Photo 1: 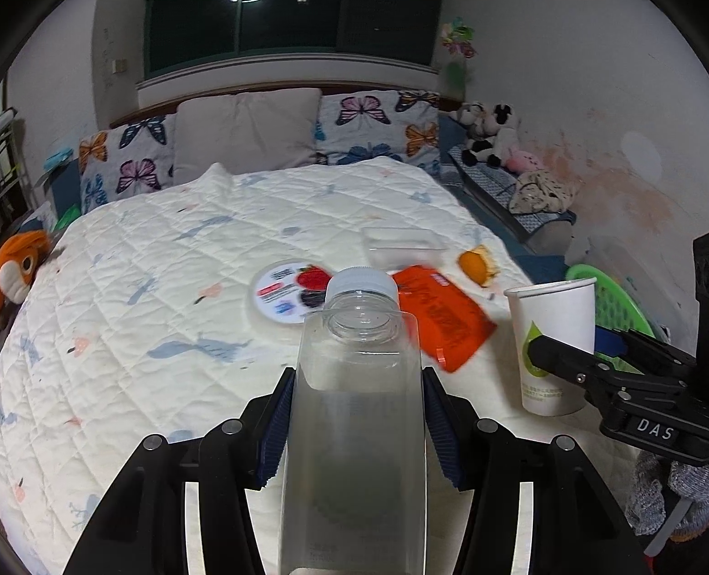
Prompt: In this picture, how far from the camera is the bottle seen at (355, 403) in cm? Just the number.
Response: 9.4

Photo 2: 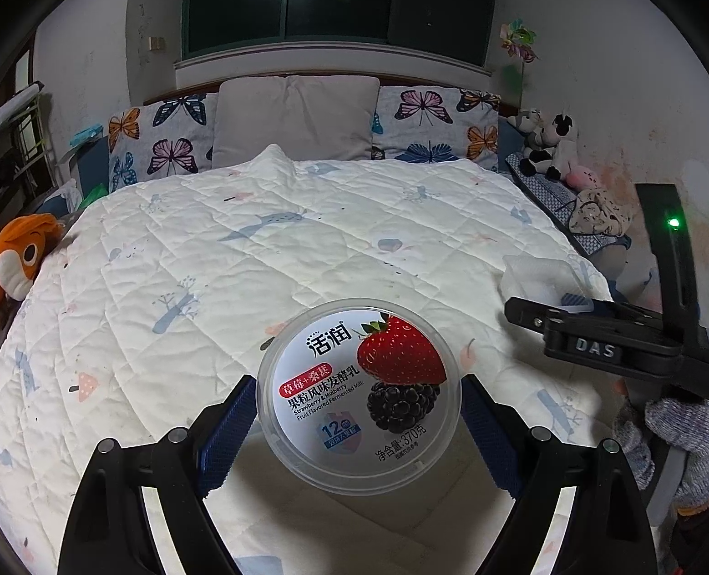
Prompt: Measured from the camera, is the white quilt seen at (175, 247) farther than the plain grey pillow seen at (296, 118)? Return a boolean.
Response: False

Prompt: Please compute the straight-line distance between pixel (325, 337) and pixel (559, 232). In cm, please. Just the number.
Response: 38.5

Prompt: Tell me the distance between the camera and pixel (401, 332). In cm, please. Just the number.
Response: 12.1

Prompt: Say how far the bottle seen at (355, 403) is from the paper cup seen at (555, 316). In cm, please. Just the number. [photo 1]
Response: 11.9

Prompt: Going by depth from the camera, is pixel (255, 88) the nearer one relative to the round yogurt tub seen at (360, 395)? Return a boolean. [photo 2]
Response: False

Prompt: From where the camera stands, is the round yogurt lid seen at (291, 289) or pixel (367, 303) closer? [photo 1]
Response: pixel (367, 303)

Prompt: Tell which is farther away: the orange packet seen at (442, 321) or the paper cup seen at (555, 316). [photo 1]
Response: orange packet

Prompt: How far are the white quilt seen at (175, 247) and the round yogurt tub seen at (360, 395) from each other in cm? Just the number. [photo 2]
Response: 24.4

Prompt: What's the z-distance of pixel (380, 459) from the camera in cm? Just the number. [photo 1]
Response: 8.2

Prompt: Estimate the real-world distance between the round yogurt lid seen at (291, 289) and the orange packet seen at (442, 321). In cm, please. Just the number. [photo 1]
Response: 13.4

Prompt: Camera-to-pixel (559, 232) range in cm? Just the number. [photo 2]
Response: 32.3

